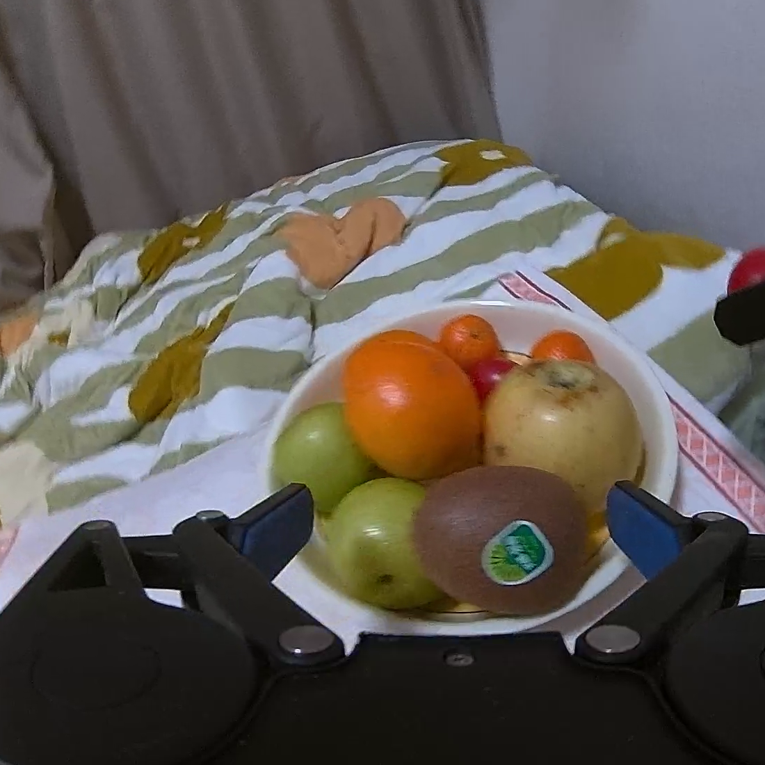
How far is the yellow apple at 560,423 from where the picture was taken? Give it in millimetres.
198
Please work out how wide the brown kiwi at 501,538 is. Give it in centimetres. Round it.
6
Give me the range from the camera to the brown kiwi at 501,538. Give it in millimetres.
154
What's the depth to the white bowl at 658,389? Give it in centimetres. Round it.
24
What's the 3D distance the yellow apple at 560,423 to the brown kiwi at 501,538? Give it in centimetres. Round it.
6
